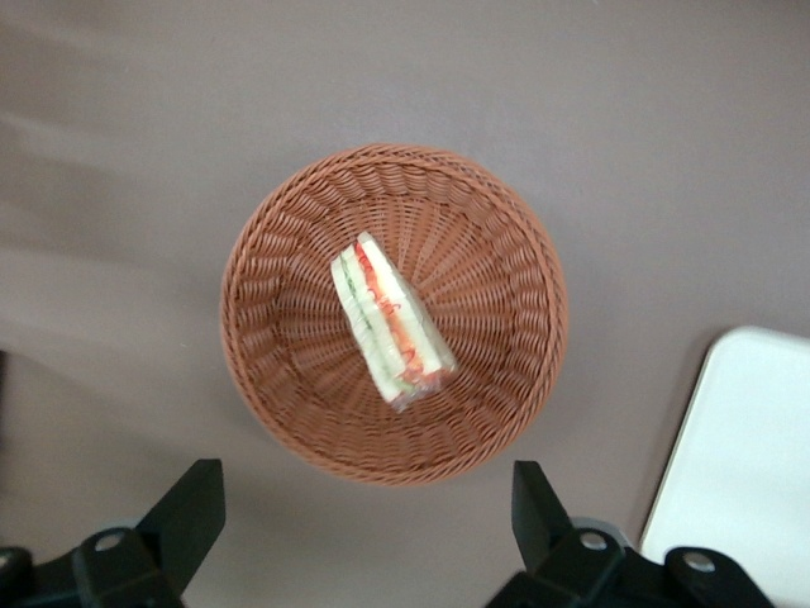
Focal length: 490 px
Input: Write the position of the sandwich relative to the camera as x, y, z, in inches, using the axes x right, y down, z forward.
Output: [-0.5, 0.4, 14.4]
